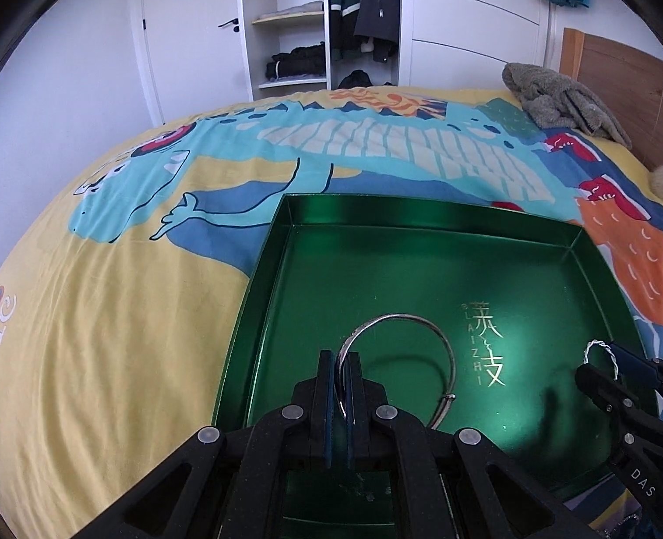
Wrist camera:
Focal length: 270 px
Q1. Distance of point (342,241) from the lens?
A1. That's 21.5 cm.

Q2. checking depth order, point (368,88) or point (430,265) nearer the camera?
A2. Closer: point (430,265)

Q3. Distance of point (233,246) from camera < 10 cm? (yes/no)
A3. no

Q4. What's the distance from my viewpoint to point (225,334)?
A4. I'd say 16.2 cm.

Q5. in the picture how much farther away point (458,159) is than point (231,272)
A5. 11.3 cm, approximately.

